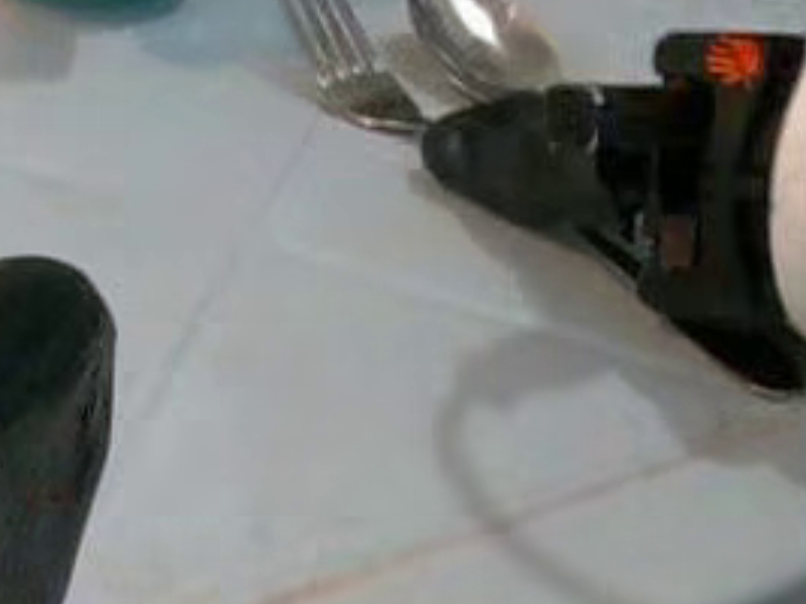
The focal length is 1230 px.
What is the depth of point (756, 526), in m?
0.21
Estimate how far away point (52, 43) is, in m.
0.35
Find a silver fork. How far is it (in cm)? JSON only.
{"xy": [357, 86], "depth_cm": 33.5}
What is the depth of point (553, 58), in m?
0.35
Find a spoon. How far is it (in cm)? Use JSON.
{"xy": [469, 25], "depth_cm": 35.0}
